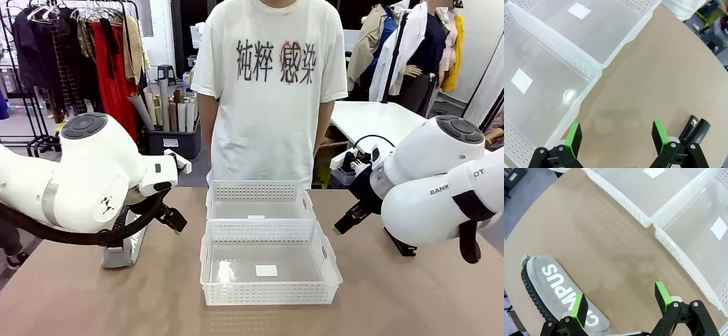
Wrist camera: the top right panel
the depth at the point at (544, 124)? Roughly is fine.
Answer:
23 cm.
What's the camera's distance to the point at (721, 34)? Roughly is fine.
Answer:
98 cm.
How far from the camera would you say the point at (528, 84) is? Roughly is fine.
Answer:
23 cm.
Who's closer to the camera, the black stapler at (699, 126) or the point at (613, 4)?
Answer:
The black stapler at (699, 126).
